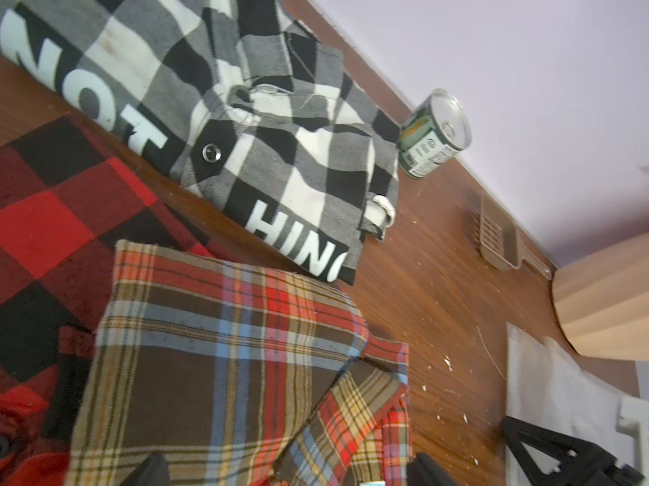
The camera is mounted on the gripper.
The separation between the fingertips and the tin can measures 13.9 inches.
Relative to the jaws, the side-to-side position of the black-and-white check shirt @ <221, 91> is 2.0 inches left.
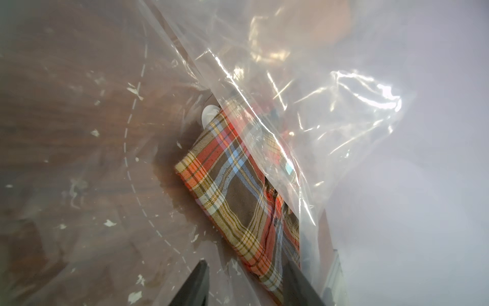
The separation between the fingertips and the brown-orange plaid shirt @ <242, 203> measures 4.7 inches.
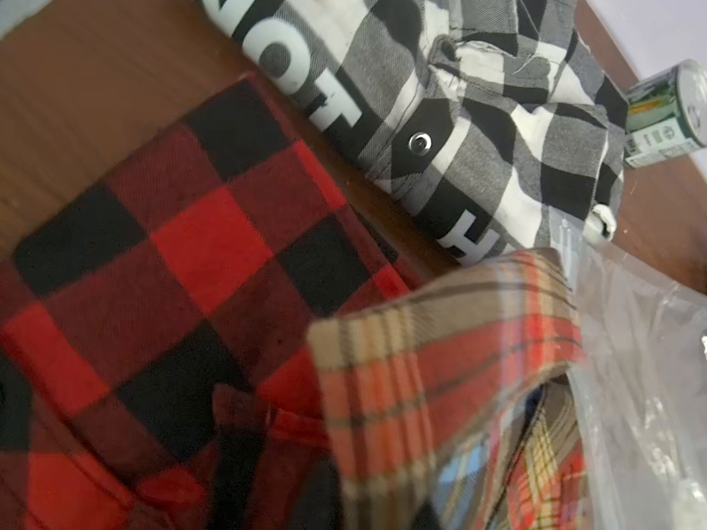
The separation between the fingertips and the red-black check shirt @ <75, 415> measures 4.0 inches.
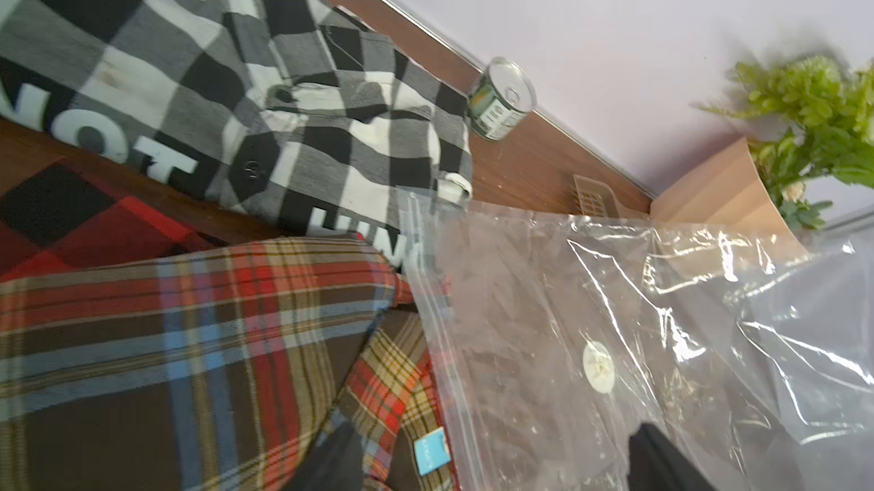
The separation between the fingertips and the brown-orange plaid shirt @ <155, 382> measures 6.3 inches.
